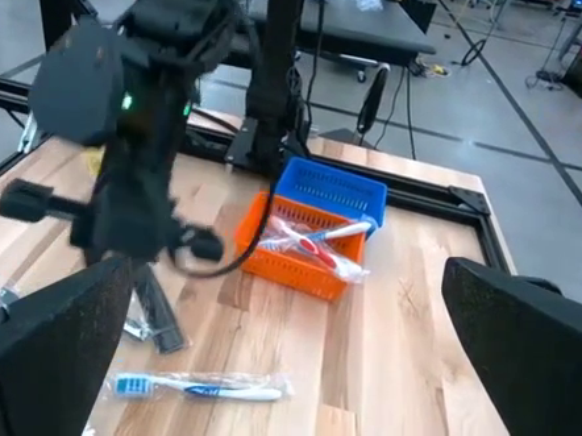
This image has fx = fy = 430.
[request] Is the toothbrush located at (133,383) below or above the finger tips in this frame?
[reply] below
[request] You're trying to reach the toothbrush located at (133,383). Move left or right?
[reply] left
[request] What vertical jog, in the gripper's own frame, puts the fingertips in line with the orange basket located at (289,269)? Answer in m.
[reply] down by 0.202 metres
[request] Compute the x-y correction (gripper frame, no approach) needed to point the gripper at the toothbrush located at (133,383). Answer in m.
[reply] left by 0.120 metres and down by 0.248 metres
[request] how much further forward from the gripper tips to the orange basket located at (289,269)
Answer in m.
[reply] 0.357 metres
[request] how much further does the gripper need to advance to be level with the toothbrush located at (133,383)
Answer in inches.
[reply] 8.7 inches
